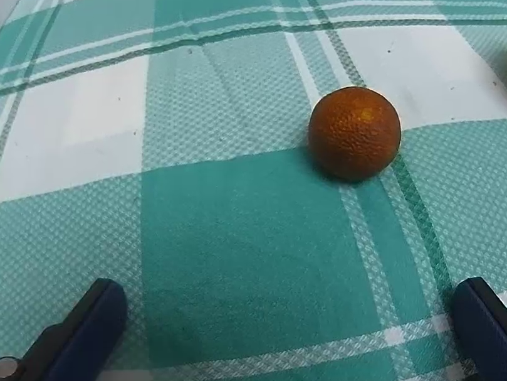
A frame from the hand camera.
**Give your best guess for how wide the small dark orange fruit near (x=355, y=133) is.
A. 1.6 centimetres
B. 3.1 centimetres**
B.

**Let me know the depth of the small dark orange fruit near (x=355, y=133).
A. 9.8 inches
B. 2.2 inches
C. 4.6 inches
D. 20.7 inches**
C.

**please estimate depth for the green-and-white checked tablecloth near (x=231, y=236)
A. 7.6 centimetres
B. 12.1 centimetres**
B.

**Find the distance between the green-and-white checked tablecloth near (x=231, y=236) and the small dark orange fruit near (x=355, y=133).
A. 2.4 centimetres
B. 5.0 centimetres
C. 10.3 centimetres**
B.

